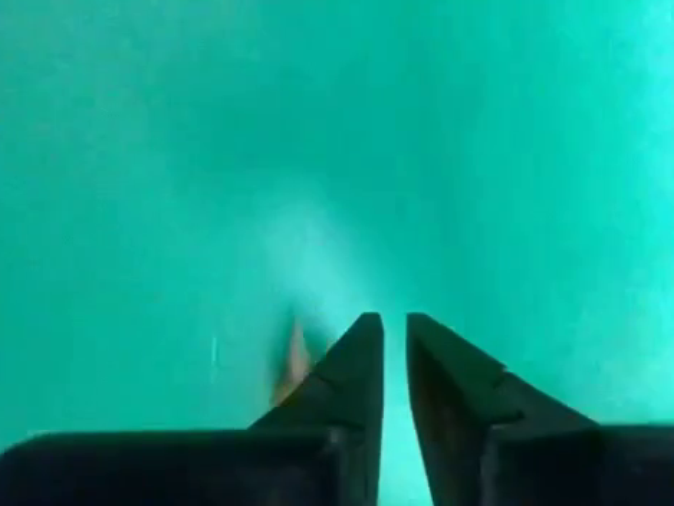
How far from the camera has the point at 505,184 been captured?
23.4cm

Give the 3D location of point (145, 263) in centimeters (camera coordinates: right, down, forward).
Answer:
(-8.9, 0.5, 22.1)

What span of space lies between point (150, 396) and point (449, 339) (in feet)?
0.667

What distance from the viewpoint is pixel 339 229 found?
22.9 centimetres

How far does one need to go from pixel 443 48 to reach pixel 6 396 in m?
0.266

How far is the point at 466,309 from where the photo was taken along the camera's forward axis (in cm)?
25.5

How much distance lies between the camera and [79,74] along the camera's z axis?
0.629ft

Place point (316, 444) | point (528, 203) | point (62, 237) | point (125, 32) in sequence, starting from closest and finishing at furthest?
1. point (316, 444)
2. point (125, 32)
3. point (62, 237)
4. point (528, 203)

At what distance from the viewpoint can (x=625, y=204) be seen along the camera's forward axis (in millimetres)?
248

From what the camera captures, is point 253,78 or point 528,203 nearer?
point 253,78

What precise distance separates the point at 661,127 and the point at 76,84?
28.0cm

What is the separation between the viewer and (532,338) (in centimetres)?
26.8

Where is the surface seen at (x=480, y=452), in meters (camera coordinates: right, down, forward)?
(0.019, 0.026, 0.059)

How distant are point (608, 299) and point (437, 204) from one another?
0.126 metres

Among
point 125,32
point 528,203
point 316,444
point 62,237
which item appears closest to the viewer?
point 316,444

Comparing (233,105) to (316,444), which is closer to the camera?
(316,444)

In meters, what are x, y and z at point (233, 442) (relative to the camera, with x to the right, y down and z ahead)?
(-0.008, 0.014, 0.035)

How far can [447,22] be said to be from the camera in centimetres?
20.4

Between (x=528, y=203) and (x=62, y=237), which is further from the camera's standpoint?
(x=528, y=203)

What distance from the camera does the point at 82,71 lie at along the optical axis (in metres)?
0.191

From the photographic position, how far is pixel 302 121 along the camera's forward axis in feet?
0.689

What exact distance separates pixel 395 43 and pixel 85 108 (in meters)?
0.134

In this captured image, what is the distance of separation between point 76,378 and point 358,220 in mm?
160
